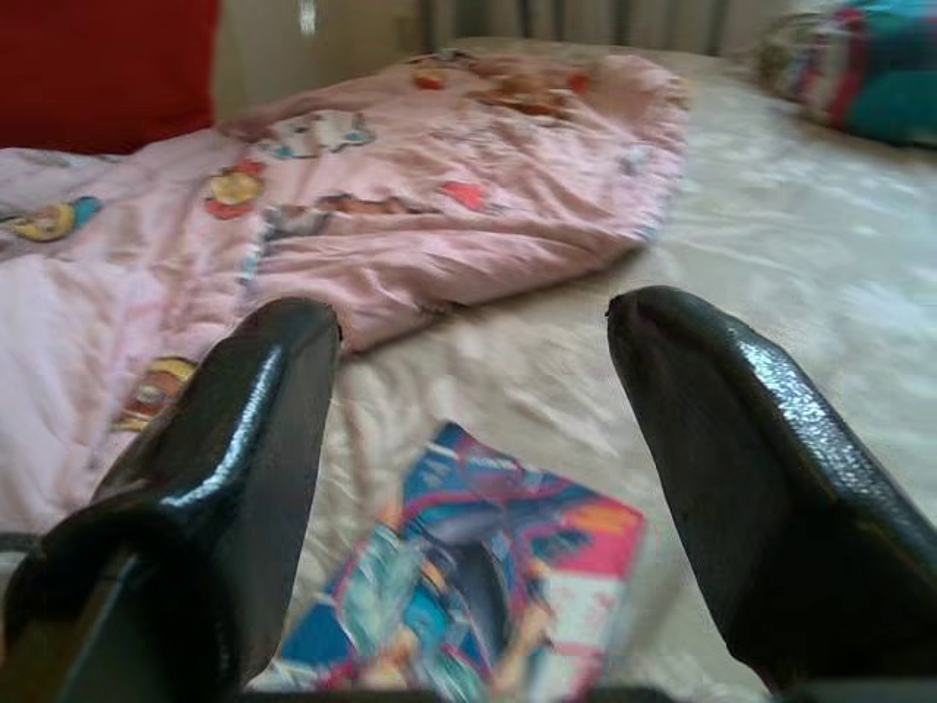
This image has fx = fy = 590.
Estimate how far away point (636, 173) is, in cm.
74.9
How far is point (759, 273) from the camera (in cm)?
60.4
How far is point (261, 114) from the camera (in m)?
0.925
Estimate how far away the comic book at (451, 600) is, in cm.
31.4
